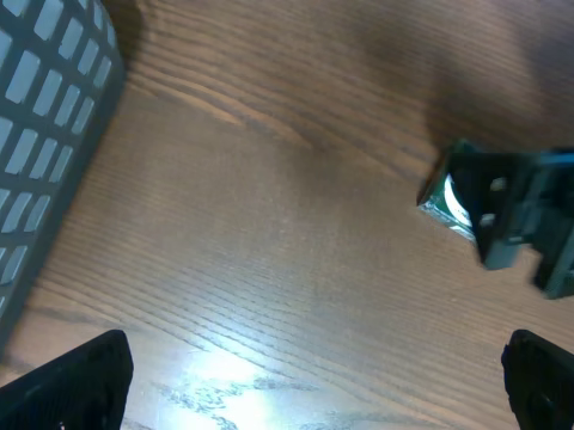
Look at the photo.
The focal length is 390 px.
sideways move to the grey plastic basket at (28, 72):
left by 14.7cm
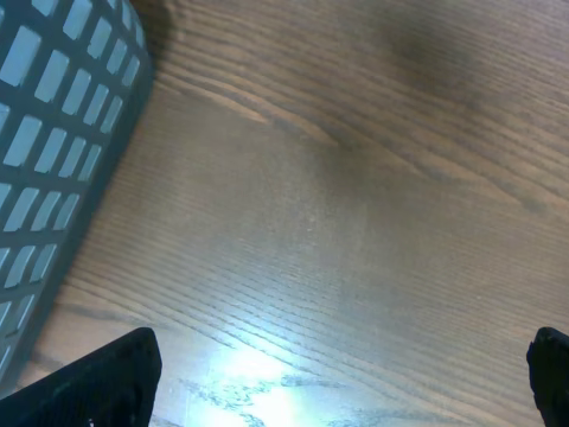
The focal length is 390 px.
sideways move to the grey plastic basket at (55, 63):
left by 14.5cm
